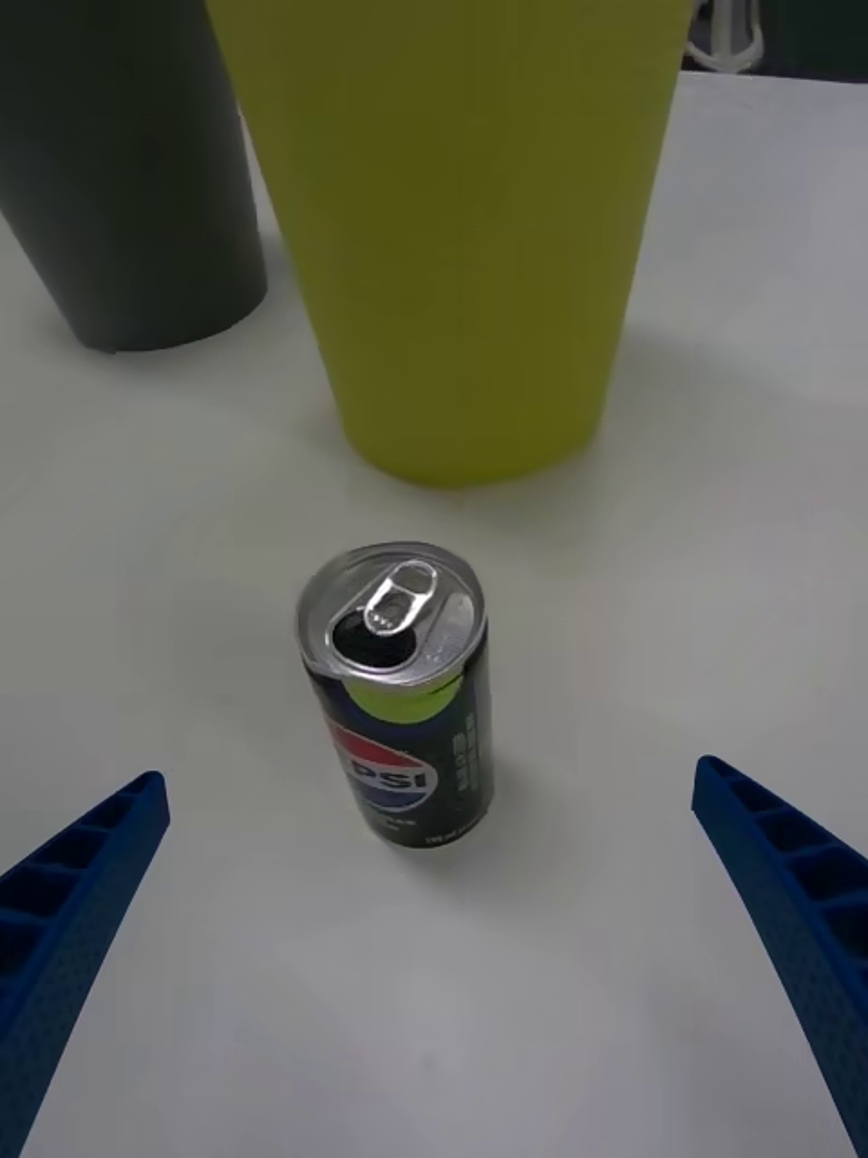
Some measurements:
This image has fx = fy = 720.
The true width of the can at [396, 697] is 5 cm.
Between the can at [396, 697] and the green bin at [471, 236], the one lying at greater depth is the green bin.
